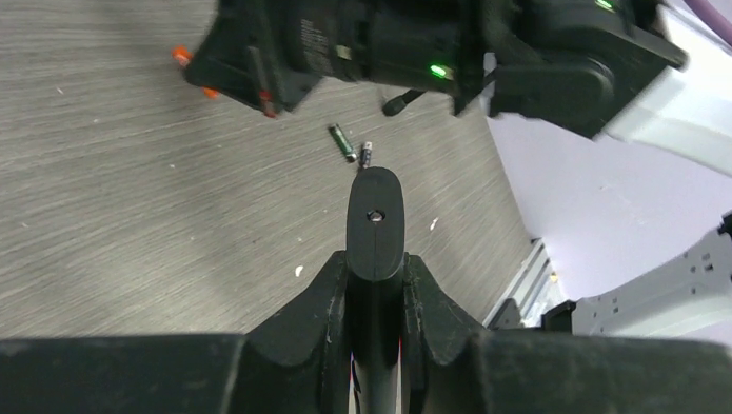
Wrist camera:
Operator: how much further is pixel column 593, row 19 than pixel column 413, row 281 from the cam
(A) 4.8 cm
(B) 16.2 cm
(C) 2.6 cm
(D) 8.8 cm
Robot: D
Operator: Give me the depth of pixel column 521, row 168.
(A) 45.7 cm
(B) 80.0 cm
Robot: B
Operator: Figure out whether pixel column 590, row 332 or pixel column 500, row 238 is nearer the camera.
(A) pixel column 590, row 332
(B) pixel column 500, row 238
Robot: A
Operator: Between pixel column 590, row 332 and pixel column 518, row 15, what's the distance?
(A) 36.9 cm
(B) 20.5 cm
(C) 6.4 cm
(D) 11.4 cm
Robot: A
